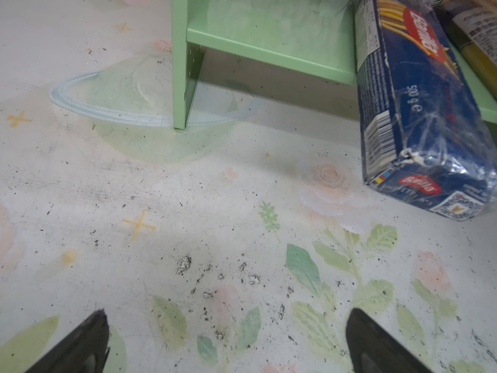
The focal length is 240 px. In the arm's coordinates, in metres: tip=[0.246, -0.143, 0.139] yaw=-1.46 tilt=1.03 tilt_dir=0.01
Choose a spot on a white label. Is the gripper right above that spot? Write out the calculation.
White label: pixel (367, 44)
Where the gripper would land: (204, 337)
Gap right in the image ~ 0.119 m
Gap up in the image ~ 0.202 m
Image right, in the arm's axes = (cos(yaw), sin(yaw)) = (cos(-1.46), sin(-1.46)) = (0.111, -0.994)
Image up, in the arm's axes = (-sin(yaw), cos(yaw)) = (0.994, 0.111)
Move = gap right * image right + gap up * image up = 0.119 * (0.111, -0.994) + 0.202 * (0.994, 0.111) = (0.214, -0.096) m
Goal = tip + move = (0.246, -0.143) + (0.214, -0.096) = (0.460, -0.239) m
Distance to move = sqrt(0.214**2 + (-0.096)**2) = 0.235 m
Lined up (within 0.02 m)? 0.235 >= 0.02, so no
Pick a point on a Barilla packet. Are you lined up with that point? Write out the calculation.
Barilla packet: pixel (430, 153)
Where the gripper would land: (204, 337)
Gap right in the image ~ 0.108 m
Gap up in the image ~ 0.078 m
Image right, in the arm's axes = (cos(yaw), sin(yaw)) = (cos(-1.46), sin(-1.46)) = (0.111, -0.994)
Image up, in the arm's axes = (-sin(yaw), cos(yaw)) = (0.994, 0.111)
Move = gap right * image right + gap up * image up = 0.108 * (0.111, -0.994) + 0.078 * (0.994, 0.111) = (0.090, -0.099) m
Goal = tip + move = (0.246, -0.143) + (0.090, -0.099) = (0.336, -0.242) m
Distance to move = sqrt(0.090**2 + (-0.099)**2) = 0.134 m
Lined up (within 0.02 m)? 0.134 >= 0.02, so no
